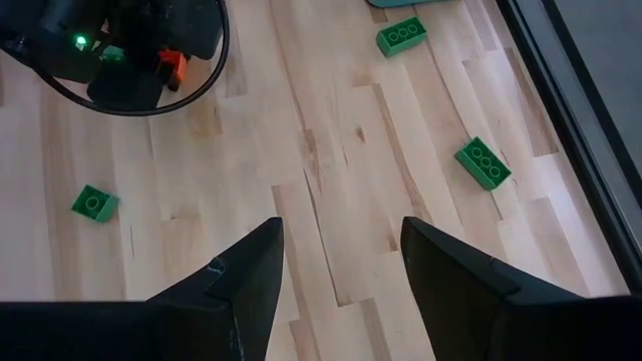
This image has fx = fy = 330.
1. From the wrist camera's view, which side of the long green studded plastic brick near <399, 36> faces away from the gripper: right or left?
right
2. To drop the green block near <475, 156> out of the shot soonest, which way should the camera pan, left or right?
left
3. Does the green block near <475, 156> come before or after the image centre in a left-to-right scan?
after
